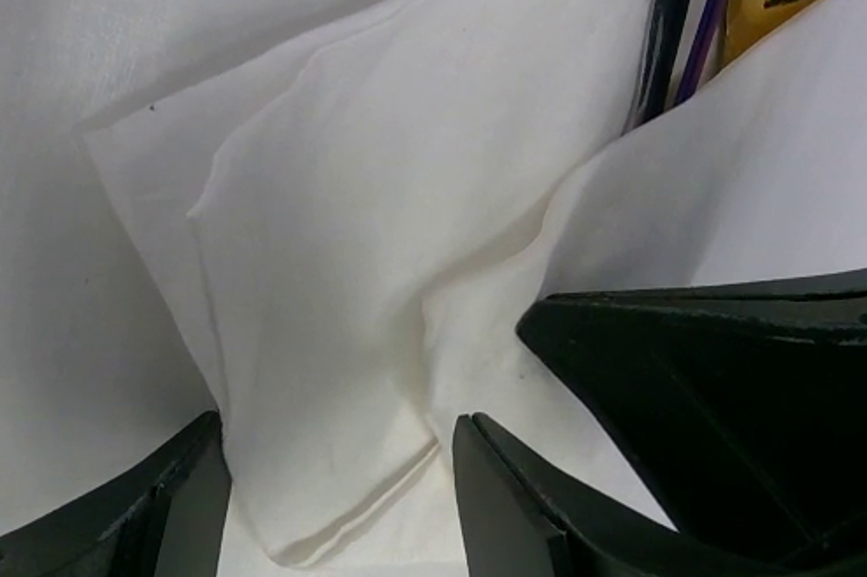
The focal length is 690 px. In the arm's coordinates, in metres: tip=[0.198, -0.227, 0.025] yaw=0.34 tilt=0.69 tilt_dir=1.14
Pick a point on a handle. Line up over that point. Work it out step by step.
Handle: pixel (680, 16)
Going straight down, the gripper lands at: (312, 411)
Error right in the picture ~ 0.099 m
Error up in the picture ~ 0.085 m
Picture right, in the arm's axes = (cos(yaw), sin(yaw)) = (cos(0.34), sin(0.34)) = (0.943, 0.333)
Picture up, in the arm's axes = (-sin(yaw), cos(yaw)) = (-0.333, 0.943)
Move = error right * picture right + error up * picture up = 0.099 * (0.943, 0.333) + 0.085 * (-0.333, 0.943) = (0.065, 0.113) m
Target = tip + move = (0.198, -0.227) + (0.065, 0.113) = (0.263, -0.114) m
Length of the move = sqrt(0.065**2 + 0.113**2) = 0.130 m
Lined up before moving (within 0.02 m)? 0.130 >= 0.02, so no
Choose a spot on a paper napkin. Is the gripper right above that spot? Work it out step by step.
Paper napkin: pixel (355, 244)
Going straight down, the gripper lands at: (312, 411)
Error right in the picture ~ 0.010 m
Error up in the picture ~ 0.038 m
Picture right, in the arm's axes = (cos(yaw), sin(yaw)) = (cos(0.34), sin(0.34)) = (0.943, 0.333)
Picture up, in the arm's axes = (-sin(yaw), cos(yaw)) = (-0.333, 0.943)
Move = error right * picture right + error up * picture up = 0.010 * (0.943, 0.333) + 0.038 * (-0.333, 0.943) = (-0.003, 0.039) m
Target = tip + move = (0.198, -0.227) + (-0.003, 0.039) = (0.195, -0.188) m
Length of the move = sqrt((-0.003)**2 + 0.039**2) = 0.039 m
Lined up (within 0.02 m)? 0.039 >= 0.02, so no
